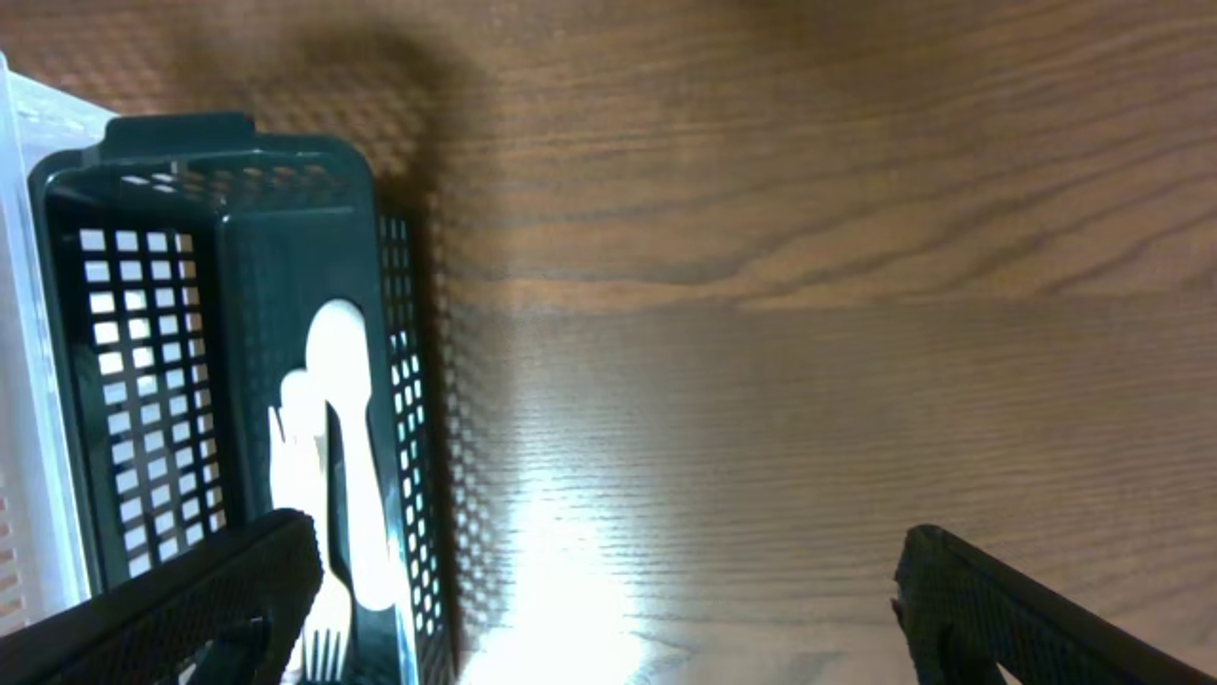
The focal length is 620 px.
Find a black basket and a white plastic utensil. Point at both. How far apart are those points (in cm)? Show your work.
Black basket: at (213, 227), depth ≈ 29.7 cm
White plastic utensil: at (335, 349), depth ≈ 30.0 cm
Difference across the image ≈ 8.3 cm
Depth difference = 30.0 - 29.7 = 0.3 cm
Total distance = sqrt(difference across the image^2 + depth difference^2) = sqrt(8.3^2 + 0.3^2) = 8.3 cm
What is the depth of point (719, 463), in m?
0.310
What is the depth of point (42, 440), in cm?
32.0
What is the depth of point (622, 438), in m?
0.311
